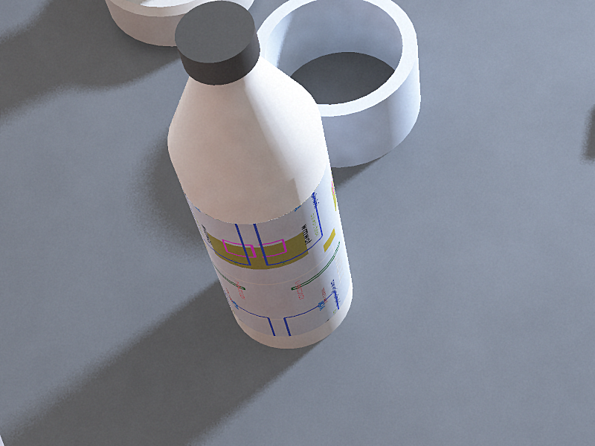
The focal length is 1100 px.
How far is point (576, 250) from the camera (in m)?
0.573
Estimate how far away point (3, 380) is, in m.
0.577
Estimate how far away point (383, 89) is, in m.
0.583
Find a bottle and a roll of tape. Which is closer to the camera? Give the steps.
Bottle: at (258, 181), depth ~ 43.9 cm
Roll of tape: at (355, 33), depth ~ 64.5 cm
Comparison: 43.9 < 64.5
Closer: bottle
